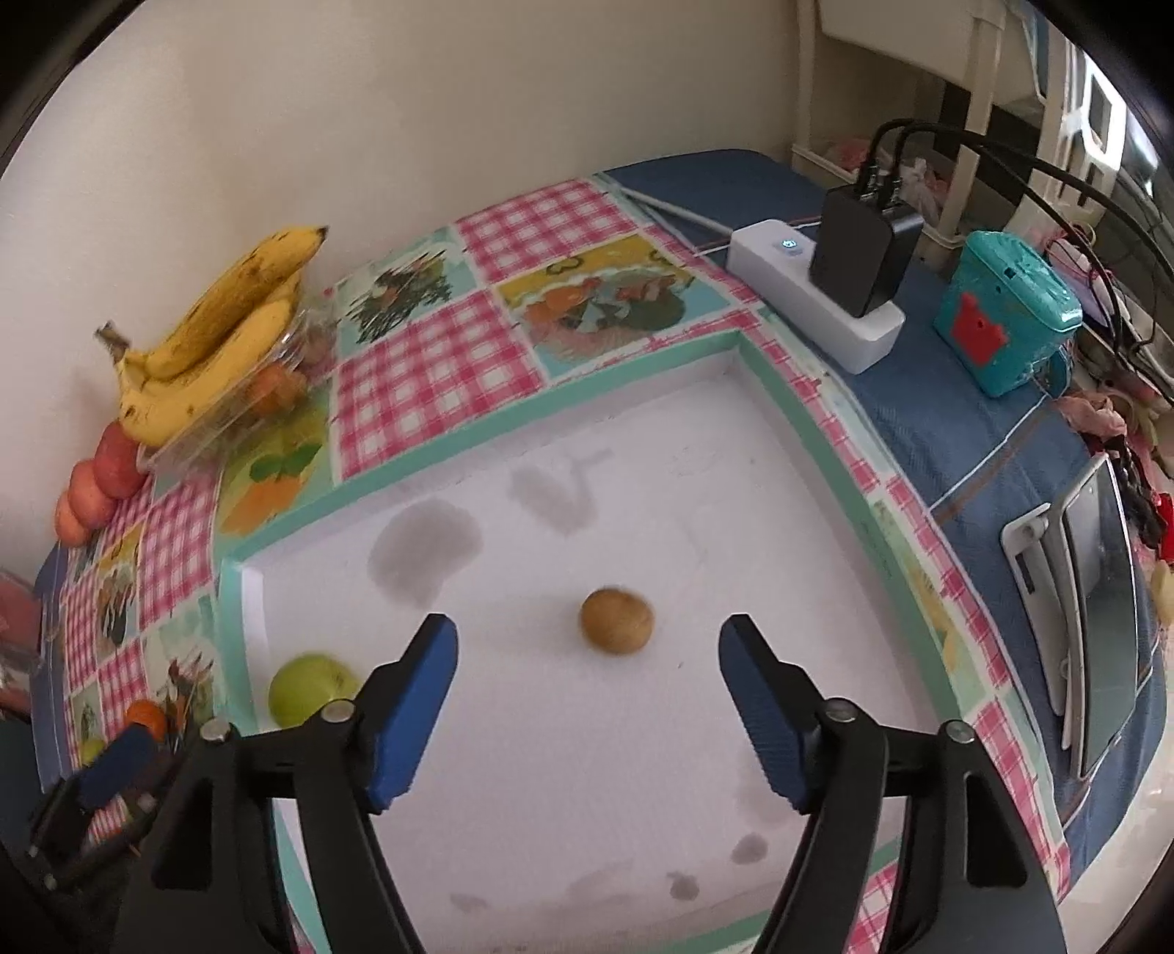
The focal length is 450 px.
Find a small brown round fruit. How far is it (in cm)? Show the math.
Pixel: (617, 621)
Opposite edges: (580, 609), (652, 633)
Size in pixels = √((652 - 580)² + (633 - 609)²) = 76 px
Physical size ≈ 2.7 cm
Depth = focal length × physical size / size in pixels = 450 × 2.7 / 76 = 16.0 cm
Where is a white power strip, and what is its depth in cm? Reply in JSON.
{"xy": [768, 253], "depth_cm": 22.2}
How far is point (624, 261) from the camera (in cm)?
27.1
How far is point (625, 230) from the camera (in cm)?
28.9
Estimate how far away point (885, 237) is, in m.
0.14
